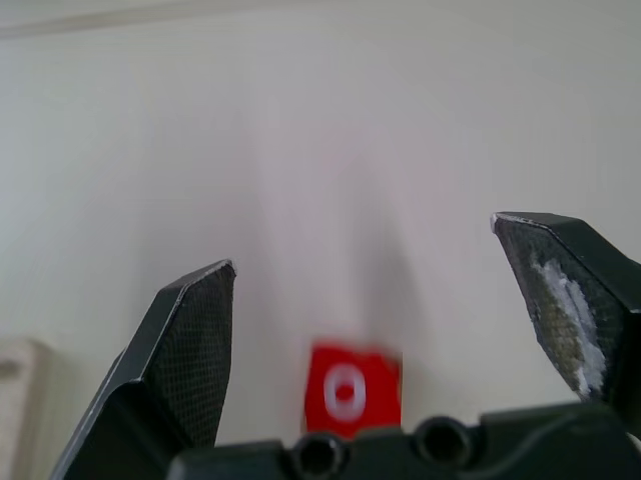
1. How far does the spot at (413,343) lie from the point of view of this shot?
138 millimetres
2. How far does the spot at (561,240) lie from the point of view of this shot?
71 millimetres
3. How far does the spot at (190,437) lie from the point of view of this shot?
68 millimetres
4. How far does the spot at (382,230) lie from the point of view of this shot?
162 millimetres
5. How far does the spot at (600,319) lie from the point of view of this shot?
63 millimetres
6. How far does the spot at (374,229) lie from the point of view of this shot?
162 millimetres
